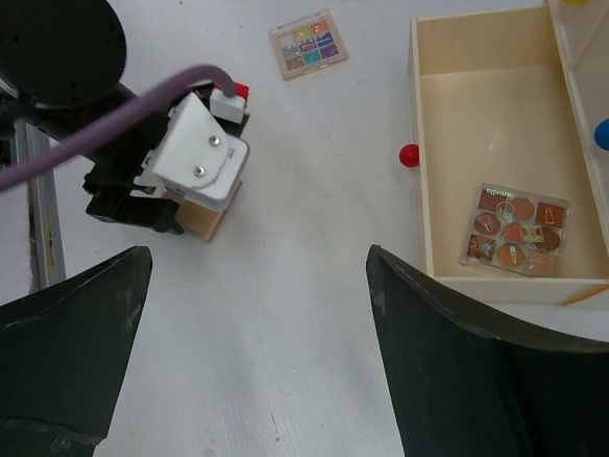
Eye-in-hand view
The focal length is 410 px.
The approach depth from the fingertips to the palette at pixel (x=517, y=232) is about 11.0 centimeters.
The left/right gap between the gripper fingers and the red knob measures 11.2 centimeters to the right.
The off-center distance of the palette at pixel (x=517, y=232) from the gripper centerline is 19.7 centimeters to the right.
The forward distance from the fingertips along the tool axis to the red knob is 16.3 centimeters.
